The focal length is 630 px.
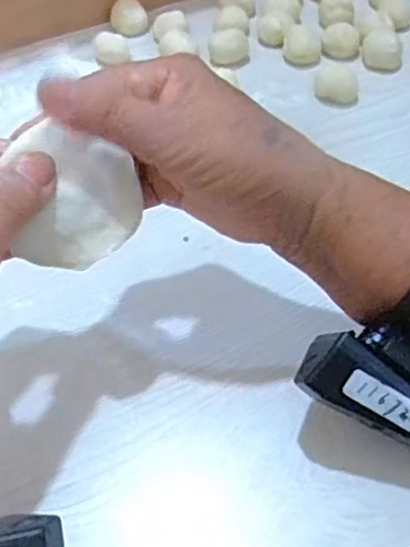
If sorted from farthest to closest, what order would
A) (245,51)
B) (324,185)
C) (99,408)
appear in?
(245,51)
(99,408)
(324,185)

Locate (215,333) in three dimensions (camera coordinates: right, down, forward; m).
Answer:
(0.006, 0.034, 0.363)

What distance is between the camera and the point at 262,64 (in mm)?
509

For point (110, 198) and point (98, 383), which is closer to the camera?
point (110, 198)

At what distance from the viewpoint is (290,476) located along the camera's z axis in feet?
1.03

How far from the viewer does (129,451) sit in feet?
1.07

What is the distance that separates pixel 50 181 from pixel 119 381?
12.9cm

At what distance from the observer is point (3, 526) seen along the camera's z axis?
231 mm

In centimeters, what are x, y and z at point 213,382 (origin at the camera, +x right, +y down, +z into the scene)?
(0.5, 6.0, 34.6)

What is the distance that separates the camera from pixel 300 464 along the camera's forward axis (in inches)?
12.46

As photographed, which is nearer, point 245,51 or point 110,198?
point 110,198

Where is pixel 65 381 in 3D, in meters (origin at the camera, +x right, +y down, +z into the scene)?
(-0.076, 0.059, 0.348)

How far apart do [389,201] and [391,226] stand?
0.01m

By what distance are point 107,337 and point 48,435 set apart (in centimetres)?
6.3

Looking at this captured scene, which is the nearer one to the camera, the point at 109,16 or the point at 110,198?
the point at 110,198

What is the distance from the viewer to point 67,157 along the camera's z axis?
27.2 centimetres

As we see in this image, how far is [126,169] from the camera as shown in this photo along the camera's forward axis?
284 millimetres

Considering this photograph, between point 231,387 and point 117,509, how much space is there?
0.279ft

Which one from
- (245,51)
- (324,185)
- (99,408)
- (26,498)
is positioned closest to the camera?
(324,185)

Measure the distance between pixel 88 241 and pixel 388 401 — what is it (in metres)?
0.15

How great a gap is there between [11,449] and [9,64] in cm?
32.6

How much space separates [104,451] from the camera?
0.33 meters

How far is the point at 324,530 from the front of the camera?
0.30 meters
